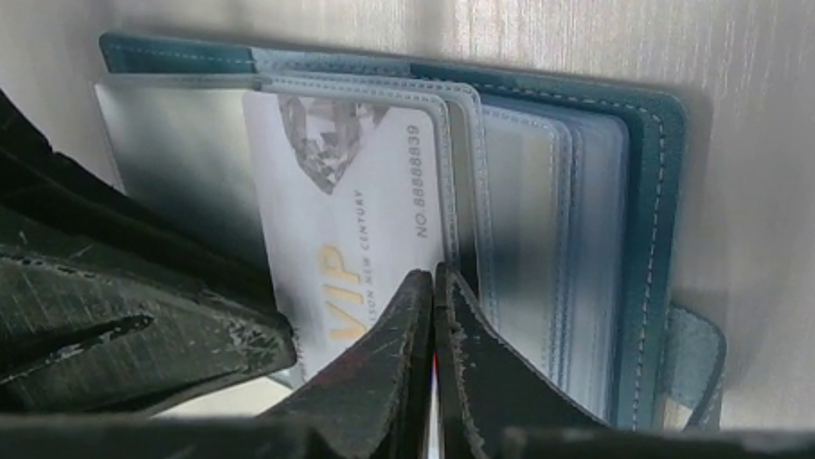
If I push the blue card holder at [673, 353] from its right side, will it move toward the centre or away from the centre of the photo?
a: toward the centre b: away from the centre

a

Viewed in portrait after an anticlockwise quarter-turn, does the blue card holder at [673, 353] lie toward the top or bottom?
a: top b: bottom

a

